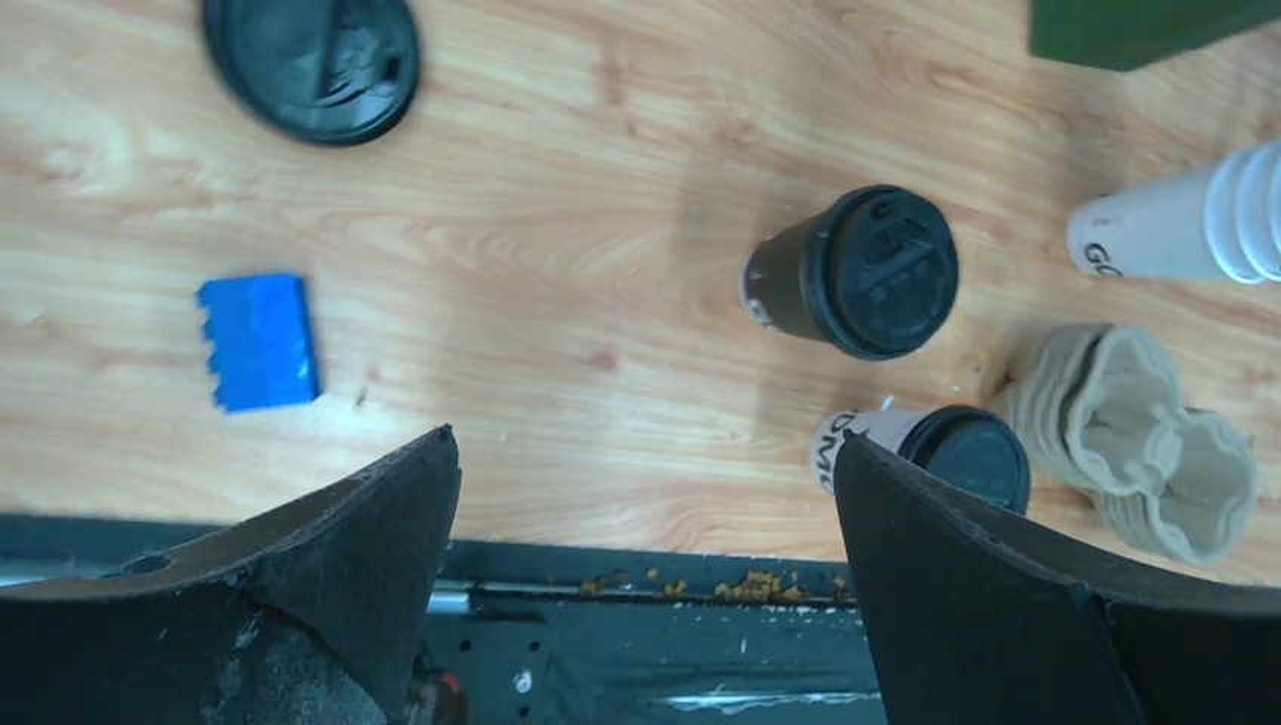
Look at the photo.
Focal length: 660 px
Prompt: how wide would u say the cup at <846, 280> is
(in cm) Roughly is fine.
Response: 10 cm

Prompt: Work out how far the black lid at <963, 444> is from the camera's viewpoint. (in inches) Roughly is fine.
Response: 14 in

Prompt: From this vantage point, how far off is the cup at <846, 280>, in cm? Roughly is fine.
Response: 32 cm

